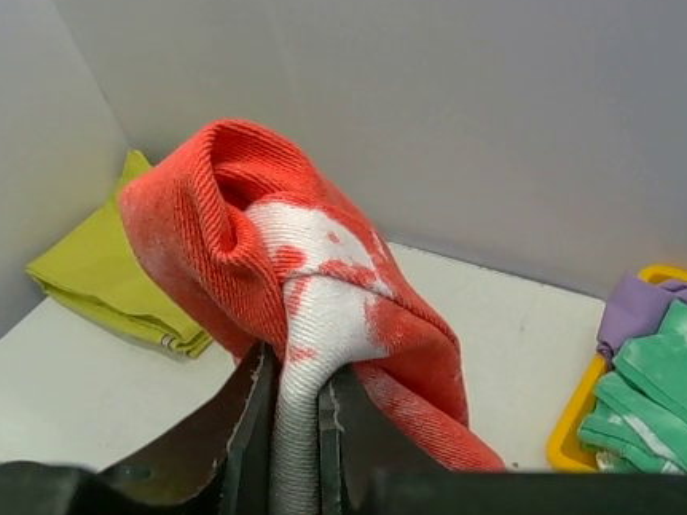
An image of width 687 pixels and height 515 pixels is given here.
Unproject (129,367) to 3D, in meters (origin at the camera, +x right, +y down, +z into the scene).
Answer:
(-0.270, 0.139, 0.776)

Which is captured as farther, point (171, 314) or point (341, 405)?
point (171, 314)

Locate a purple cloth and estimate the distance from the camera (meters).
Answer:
(630,313), 0.564 meters

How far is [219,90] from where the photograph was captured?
82.5 centimetres

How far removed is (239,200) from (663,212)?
0.55m

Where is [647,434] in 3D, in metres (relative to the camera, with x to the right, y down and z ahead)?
(0.234, 0.136, 0.476)

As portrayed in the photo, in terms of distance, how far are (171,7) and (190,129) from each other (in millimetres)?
195

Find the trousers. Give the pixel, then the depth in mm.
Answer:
(297, 219), 130 mm

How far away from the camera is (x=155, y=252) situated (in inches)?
5.20

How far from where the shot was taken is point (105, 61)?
916 mm

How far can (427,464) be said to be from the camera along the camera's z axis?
8.0 centimetres

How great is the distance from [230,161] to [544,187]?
560 mm

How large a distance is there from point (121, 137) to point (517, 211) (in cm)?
66.3

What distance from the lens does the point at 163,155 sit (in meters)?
1.01

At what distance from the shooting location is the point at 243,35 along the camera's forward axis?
735 mm

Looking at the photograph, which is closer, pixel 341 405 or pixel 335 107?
pixel 341 405

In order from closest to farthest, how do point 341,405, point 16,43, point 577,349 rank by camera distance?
point 341,405, point 577,349, point 16,43

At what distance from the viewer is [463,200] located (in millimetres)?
717

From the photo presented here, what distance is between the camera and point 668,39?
48.5 cm

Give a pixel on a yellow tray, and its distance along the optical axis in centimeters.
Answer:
[563,439], 51.6 centimeters
